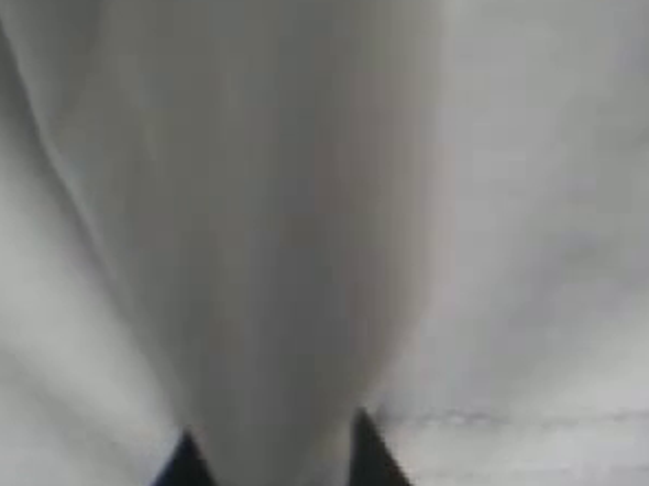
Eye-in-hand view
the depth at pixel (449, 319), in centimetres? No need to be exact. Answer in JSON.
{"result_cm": 12}
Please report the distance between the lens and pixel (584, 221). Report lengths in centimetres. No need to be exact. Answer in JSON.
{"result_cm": 12}
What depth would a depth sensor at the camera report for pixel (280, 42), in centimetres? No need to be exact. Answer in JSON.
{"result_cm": 10}
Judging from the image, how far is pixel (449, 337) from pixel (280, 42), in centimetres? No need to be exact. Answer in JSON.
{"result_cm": 4}
